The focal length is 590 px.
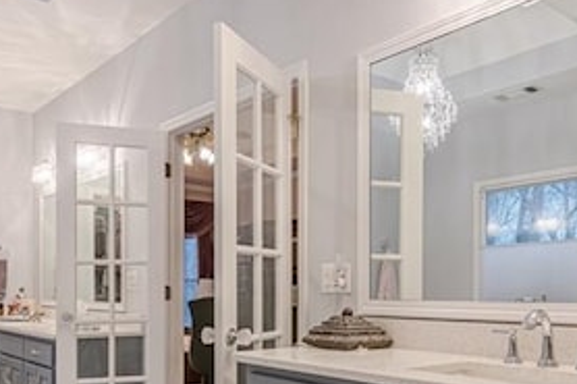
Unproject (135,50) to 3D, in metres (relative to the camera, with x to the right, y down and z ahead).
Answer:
(-1.07, -0.96, 4.36)

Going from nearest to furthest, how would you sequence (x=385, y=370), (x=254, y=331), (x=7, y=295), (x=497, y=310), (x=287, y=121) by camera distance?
(x=385, y=370)
(x=497, y=310)
(x=254, y=331)
(x=287, y=121)
(x=7, y=295)

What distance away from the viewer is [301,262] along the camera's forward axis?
2.65 m

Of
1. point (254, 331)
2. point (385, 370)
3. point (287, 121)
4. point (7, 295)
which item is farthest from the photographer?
point (7, 295)

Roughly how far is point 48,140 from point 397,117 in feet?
13.8

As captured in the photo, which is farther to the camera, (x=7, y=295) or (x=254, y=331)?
(x=7, y=295)

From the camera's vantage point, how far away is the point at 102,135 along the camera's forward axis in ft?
12.2

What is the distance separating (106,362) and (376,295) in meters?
1.96

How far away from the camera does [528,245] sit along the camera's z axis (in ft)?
6.32

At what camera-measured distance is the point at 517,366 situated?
175cm

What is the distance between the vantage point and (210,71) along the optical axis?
3.51 metres

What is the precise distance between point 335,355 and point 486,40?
123cm

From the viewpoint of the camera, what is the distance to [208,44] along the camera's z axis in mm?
3576

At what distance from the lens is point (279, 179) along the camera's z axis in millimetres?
2609

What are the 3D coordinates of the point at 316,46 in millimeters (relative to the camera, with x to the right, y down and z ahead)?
(131, -639, 2797)

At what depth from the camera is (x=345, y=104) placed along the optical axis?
8.56ft

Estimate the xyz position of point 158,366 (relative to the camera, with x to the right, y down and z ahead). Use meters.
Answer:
(-0.80, 1.09, 3.55)

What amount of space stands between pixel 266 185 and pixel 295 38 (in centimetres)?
79

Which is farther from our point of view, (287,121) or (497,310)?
(287,121)

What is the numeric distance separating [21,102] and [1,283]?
5.70 ft

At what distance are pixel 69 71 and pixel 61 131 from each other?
61.5 inches

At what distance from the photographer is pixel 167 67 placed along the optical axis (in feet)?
13.0

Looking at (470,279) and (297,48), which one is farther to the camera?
(297,48)
